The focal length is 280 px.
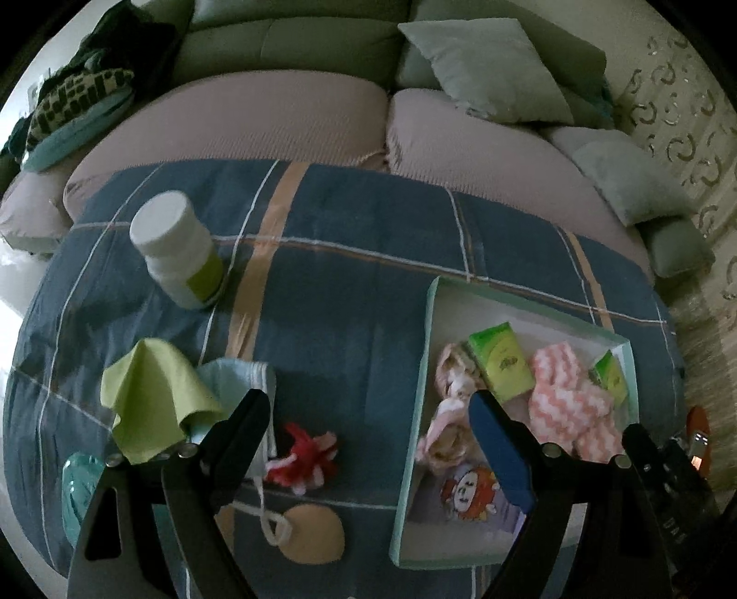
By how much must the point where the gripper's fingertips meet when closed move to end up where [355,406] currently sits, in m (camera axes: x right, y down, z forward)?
(-0.008, 0.031, 0.070)

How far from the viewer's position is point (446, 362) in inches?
7.79

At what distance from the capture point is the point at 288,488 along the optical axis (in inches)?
6.57

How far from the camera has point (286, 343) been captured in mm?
213

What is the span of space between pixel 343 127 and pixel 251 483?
1.663ft

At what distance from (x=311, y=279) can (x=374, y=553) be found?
0.743 ft

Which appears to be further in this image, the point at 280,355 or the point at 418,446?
the point at 280,355

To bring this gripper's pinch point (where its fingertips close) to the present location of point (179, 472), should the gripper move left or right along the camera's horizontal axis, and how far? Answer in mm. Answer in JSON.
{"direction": "left", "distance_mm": 52}

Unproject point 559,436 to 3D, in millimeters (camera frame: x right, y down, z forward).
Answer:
(158, 98, 178)

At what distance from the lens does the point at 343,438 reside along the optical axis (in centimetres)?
18.9

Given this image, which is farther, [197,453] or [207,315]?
[207,315]

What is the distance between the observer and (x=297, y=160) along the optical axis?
1.131 ft

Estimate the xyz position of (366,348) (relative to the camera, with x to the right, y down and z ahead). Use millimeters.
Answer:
(0, 24, 221)

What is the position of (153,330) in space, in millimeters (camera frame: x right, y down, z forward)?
(-189, 12, 198)

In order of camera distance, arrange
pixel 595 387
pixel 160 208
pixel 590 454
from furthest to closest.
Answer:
pixel 595 387, pixel 590 454, pixel 160 208

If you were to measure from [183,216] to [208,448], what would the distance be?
0.147m

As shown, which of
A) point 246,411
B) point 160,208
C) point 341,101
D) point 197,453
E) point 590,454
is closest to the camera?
point 197,453

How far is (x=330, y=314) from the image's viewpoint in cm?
22.8

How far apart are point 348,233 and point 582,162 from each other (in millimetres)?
659

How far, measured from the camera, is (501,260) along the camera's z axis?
29.0cm

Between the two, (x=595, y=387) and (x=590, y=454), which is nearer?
(x=590, y=454)

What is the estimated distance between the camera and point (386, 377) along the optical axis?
213 millimetres

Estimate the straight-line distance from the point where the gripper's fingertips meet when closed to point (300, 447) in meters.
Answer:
0.072

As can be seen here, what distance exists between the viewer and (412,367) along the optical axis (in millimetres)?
219

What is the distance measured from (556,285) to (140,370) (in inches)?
17.42

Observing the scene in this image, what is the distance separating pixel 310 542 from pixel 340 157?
0.447 m

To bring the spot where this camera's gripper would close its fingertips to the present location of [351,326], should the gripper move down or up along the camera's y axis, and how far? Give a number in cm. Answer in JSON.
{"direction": "up", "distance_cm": 2.7}
